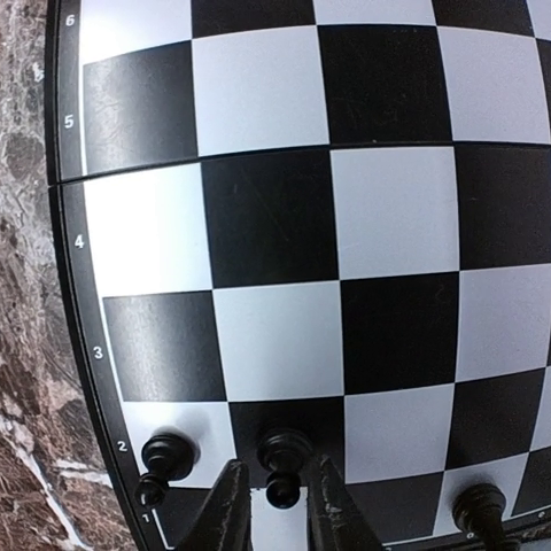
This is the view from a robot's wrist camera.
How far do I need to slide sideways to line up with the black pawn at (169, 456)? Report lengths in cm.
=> Left: 3.1 centimetres.
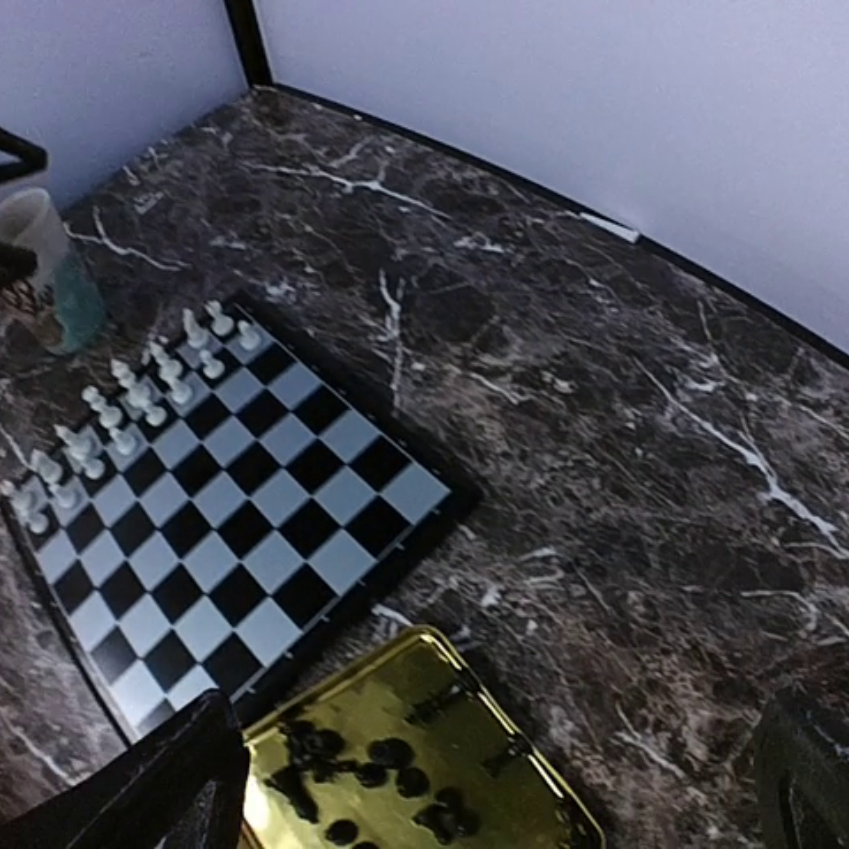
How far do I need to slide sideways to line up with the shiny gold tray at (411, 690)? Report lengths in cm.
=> Left: 5.2 centimetres.
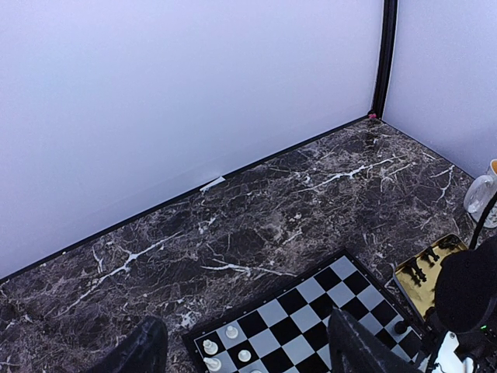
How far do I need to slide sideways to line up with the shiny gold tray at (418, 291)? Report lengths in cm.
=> Right: 27.2 centimetres.
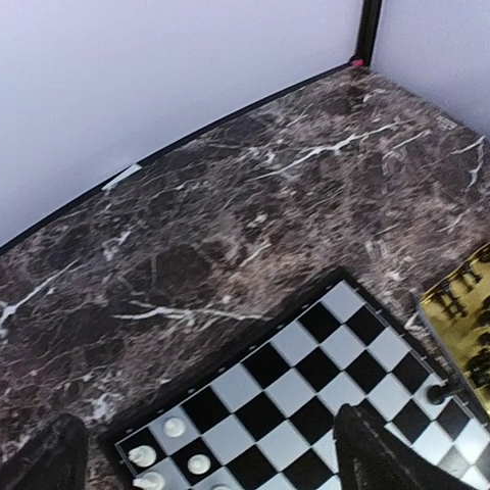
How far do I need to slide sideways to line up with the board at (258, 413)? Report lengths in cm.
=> Right: 4.2 centimetres.
